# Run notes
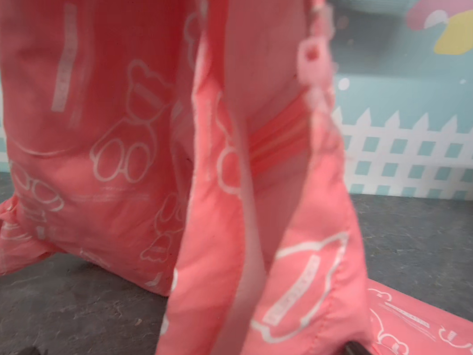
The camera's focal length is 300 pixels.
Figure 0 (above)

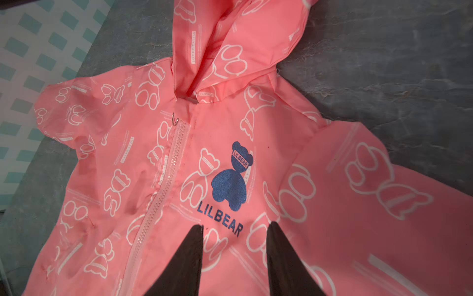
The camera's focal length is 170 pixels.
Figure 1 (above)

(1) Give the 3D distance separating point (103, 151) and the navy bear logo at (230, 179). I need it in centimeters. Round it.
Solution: 24 cm
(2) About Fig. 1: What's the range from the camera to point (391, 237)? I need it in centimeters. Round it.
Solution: 12 cm
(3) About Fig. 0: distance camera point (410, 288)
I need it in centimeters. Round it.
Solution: 45 cm
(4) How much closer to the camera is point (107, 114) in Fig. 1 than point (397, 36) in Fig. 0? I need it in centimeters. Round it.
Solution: 34 cm
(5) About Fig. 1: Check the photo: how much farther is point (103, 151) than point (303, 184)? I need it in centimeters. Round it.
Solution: 15 cm
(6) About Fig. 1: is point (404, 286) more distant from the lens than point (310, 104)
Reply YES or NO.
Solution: NO
